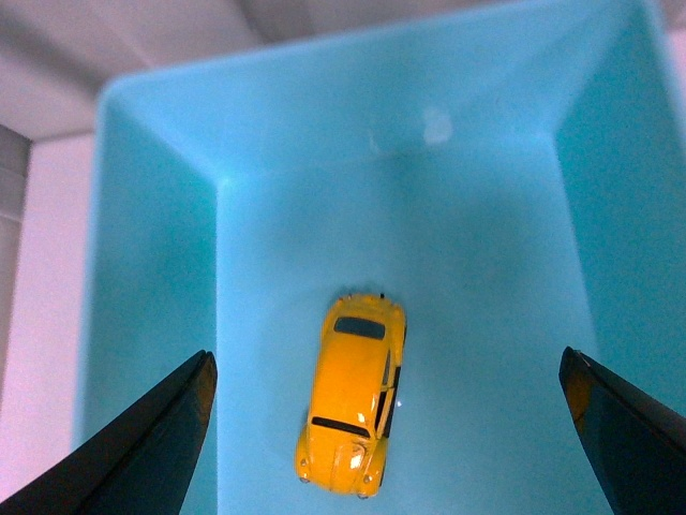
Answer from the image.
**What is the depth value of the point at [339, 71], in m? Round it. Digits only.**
0.19

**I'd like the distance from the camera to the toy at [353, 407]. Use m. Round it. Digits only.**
0.20

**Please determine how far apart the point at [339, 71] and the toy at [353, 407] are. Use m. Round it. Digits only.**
0.15

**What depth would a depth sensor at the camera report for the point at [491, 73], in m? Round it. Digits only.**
0.20

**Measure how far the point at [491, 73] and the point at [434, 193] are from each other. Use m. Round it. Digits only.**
0.07

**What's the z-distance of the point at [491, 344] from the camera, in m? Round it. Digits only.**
0.23

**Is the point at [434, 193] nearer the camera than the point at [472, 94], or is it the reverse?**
point at [472, 94]

